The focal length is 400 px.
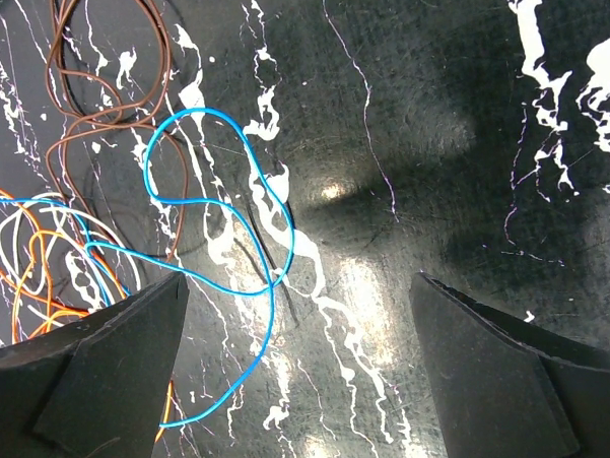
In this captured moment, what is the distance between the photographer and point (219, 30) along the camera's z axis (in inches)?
7.18

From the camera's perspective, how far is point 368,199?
172 mm

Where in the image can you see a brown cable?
(106,74)

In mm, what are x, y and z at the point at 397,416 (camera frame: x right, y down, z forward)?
(45, 91, 192)

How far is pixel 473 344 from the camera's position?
0.313ft

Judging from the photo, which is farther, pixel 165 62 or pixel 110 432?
pixel 165 62

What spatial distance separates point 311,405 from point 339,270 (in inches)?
3.21

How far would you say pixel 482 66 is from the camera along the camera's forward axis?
142 millimetres

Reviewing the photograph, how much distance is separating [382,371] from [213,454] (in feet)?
0.472

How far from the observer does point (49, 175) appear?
26.1 centimetres

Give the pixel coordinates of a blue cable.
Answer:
(218,200)

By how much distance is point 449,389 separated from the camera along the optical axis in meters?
0.111

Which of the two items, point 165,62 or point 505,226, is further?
point 165,62

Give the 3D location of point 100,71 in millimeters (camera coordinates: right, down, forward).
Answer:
(-114, -88, 219)

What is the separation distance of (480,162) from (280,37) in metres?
0.098

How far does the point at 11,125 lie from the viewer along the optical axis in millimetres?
265

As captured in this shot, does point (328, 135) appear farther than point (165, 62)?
No

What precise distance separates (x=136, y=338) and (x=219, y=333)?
13.1cm

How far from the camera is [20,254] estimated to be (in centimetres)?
29.9
